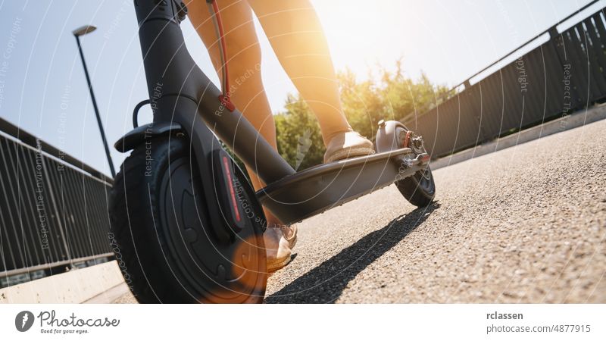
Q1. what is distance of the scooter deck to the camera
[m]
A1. 1.065 meters

